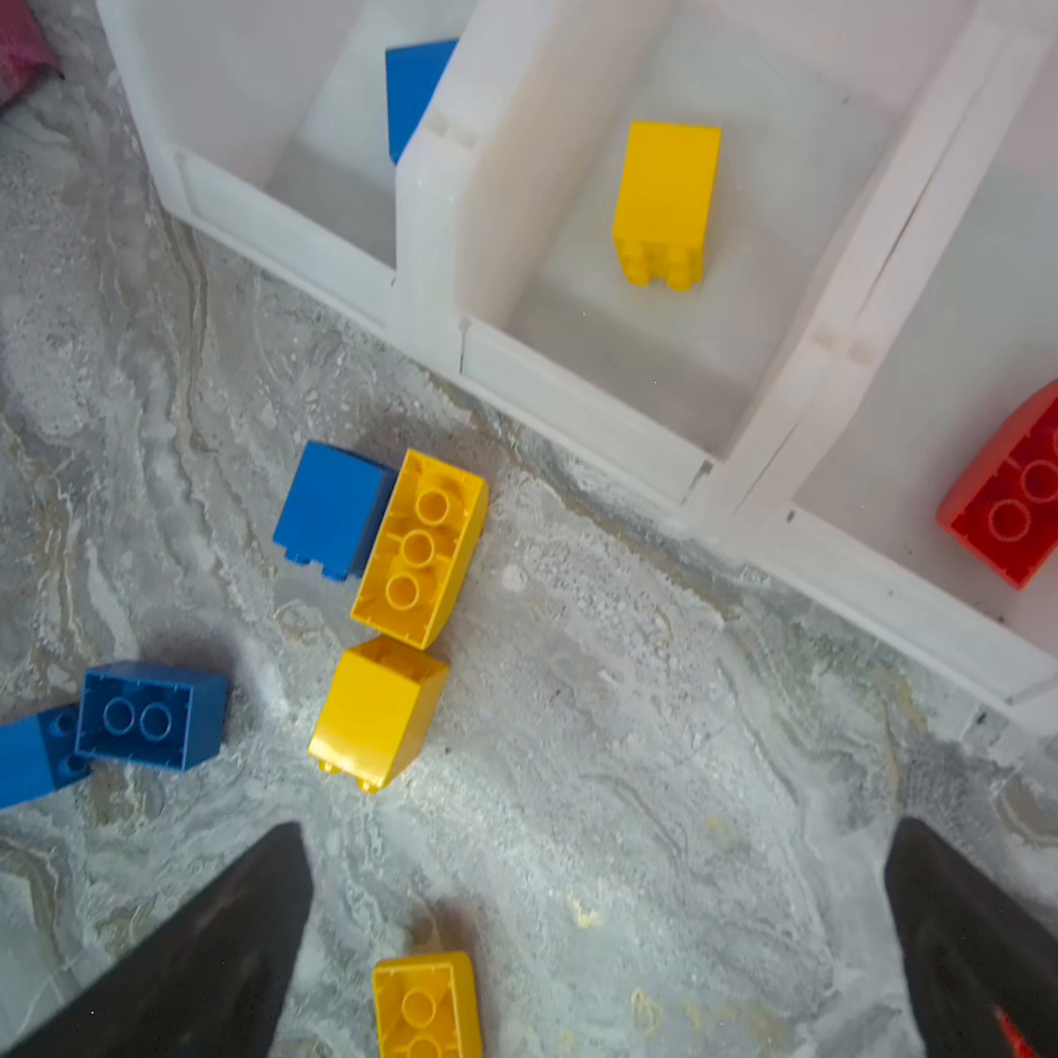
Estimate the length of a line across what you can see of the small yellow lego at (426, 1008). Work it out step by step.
Actual size ≈ 3.7 cm
Endpoints: (377, 1013), (476, 1004)
Size in the image = √((476 - 377)² + (1013 - 1004)²) = 99 px
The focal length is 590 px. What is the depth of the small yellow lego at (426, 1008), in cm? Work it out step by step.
Distance from the camera = focal length × actual size / size in the image = 590 × 3.7 / 99 = 22.1 cm
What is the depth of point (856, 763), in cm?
22.8
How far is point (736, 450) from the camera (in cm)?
17.7
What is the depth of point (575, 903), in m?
0.238
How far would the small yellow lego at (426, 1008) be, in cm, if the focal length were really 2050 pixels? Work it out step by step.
Distance from the camera = focal length × actual size / size in the image = 2050 × 3.7 / 99 = 76.6 cm
